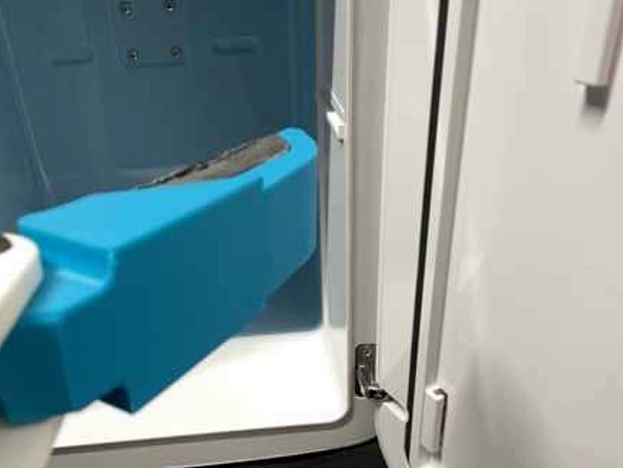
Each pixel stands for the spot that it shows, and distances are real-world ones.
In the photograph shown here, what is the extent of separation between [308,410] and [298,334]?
0.224 ft

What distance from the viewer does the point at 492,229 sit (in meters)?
0.233

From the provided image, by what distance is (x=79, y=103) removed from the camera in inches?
17.34

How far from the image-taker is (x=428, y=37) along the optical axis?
0.770ft

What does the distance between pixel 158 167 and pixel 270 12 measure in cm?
13.8

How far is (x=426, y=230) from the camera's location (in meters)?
0.259

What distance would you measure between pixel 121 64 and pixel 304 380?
0.820ft

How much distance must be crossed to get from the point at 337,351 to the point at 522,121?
18.1cm

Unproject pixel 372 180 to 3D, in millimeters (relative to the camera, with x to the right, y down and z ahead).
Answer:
(27, -24, 283)

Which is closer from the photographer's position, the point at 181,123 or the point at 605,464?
the point at 605,464

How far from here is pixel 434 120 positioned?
24.0 centimetres

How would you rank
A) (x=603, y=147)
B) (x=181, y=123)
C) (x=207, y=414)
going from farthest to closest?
(x=181, y=123) → (x=207, y=414) → (x=603, y=147)

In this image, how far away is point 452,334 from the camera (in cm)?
26.5

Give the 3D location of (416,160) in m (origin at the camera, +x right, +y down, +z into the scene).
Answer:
(0.042, -0.029, 0.254)

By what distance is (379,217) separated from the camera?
0.288 m

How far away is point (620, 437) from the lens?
0.677 ft

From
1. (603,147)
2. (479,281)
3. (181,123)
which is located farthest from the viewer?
(181,123)

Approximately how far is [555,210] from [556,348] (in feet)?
0.162

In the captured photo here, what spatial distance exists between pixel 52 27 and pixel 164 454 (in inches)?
11.26

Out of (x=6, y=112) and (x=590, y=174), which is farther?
(x=6, y=112)

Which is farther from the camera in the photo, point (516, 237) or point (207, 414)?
point (207, 414)

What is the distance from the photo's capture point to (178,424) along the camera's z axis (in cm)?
34.2

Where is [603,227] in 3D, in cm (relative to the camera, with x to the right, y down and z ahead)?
(8.7, -0.2, 19.5)
